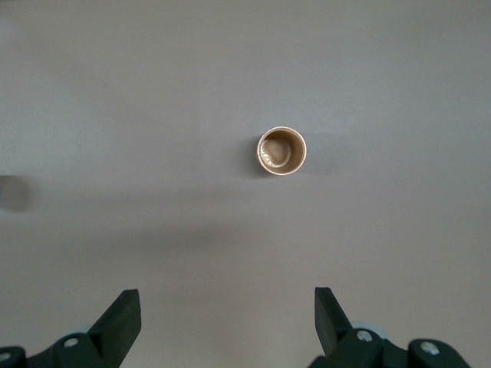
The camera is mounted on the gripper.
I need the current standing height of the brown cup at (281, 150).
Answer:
Its top is 0.100 meters up.
